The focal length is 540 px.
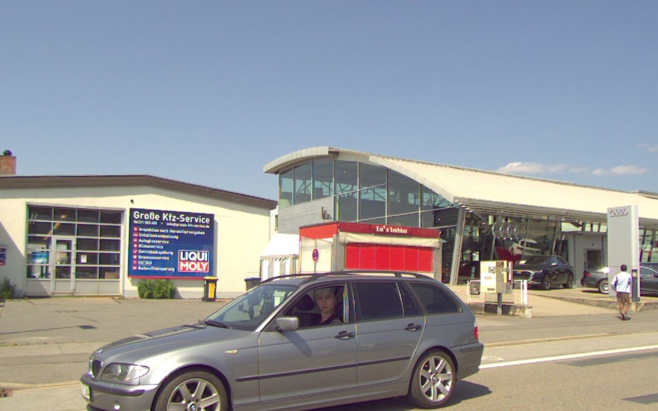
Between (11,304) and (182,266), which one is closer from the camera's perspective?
(11,304)

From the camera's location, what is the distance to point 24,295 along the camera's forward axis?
68.4ft

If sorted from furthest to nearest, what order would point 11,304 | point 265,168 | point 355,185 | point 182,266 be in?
point 265,168
point 355,185
point 182,266
point 11,304

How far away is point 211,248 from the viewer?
1003 inches

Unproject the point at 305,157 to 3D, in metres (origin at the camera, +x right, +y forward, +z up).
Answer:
(-1.88, 42.47, 3.56)

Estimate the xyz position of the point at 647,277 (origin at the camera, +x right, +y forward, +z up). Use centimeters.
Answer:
(1413, 2529, -314)

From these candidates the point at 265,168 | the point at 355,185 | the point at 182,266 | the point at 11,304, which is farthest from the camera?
the point at 265,168

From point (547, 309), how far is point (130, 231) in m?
17.2

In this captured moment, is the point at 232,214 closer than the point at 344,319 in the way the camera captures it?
No

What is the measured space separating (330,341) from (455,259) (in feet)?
80.9

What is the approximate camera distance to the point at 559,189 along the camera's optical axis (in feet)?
125

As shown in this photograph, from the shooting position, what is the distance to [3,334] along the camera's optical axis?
1075 cm

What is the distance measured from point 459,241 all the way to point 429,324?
2373cm

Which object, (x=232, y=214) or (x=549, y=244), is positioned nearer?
(x=232, y=214)

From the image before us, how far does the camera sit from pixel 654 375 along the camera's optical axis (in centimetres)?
769

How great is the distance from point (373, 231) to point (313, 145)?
22.7m

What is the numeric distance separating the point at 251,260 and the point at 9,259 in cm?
1076

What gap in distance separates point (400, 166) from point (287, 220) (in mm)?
15149

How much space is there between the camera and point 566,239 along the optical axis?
32.7 meters

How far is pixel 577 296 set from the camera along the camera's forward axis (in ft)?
75.1

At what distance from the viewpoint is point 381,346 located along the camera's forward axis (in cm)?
541

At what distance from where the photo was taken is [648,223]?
3642 centimetres

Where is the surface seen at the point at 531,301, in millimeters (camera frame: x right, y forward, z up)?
(7869, 21690, -3637)
